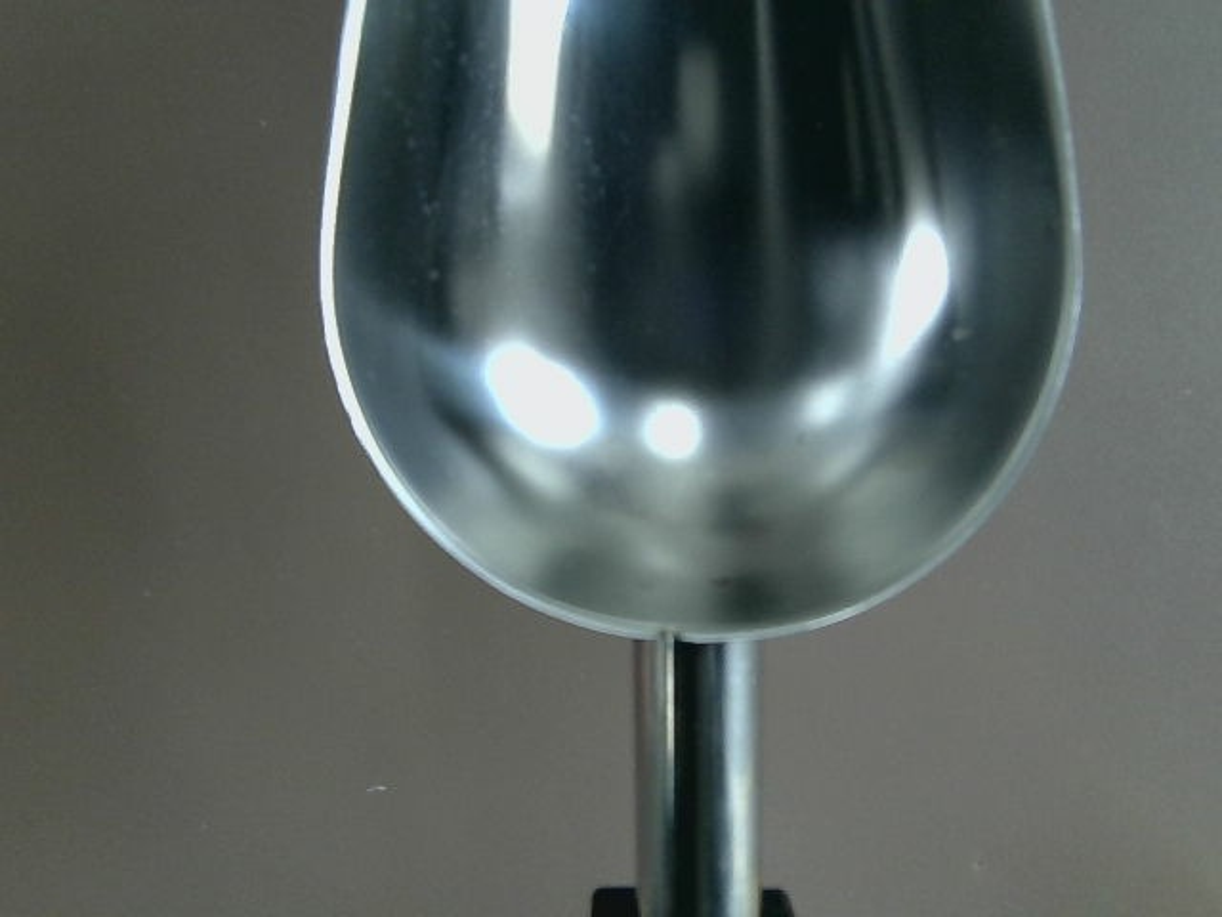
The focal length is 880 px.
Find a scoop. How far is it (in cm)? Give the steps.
Position in the image: (701, 285)
Edges: (371, 457), (1026, 457)
Apparent size = 1026 - 371 = 655 px
Physical size ≈ 9.9 cm
Distance from the camera = focal length · physical size / apparent size = 880 · 9.9 / 655 = 13.3 cm
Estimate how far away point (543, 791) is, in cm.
27.9
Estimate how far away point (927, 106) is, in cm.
13.5
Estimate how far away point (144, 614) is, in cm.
26.9
